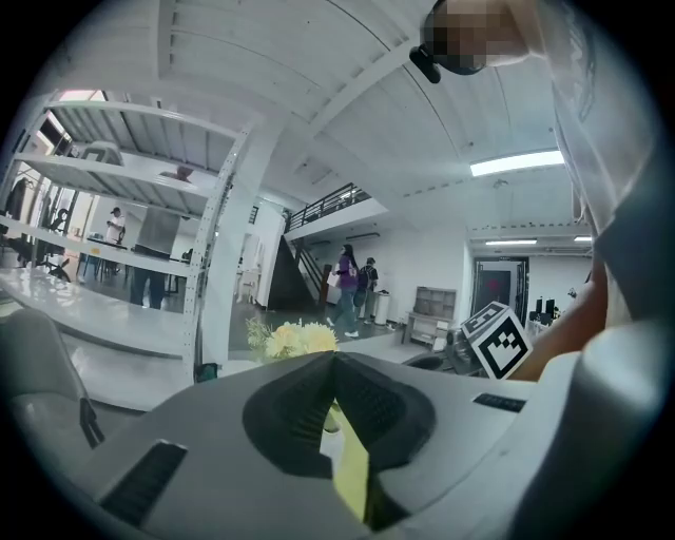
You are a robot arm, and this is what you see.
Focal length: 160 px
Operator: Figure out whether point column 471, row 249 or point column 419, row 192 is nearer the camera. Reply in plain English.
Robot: Point column 419, row 192 is nearer.
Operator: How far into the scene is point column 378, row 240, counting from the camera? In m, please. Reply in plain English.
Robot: I'd say 4.54m.
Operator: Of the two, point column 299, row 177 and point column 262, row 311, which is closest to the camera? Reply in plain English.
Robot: That's point column 262, row 311.
